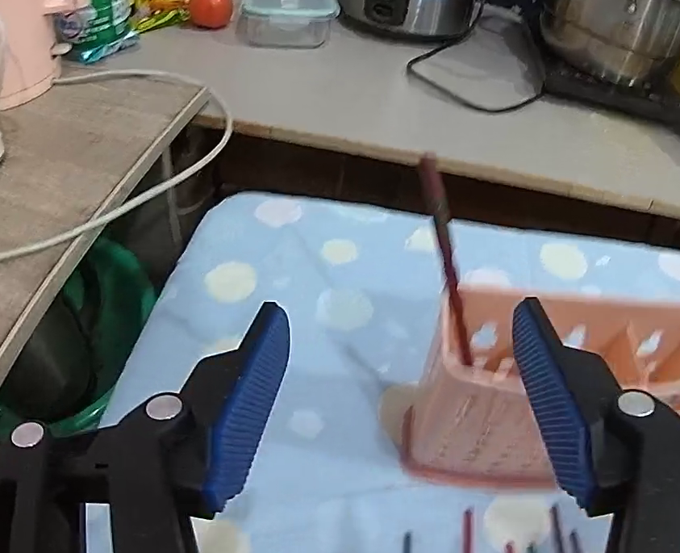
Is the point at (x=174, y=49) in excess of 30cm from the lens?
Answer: Yes
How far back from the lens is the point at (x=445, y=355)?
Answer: 23.4cm from the camera.
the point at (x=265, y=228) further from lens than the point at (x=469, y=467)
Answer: Yes
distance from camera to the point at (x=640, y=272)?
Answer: Estimated at 47.4cm.
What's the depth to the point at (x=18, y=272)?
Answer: Depth: 33.0cm.
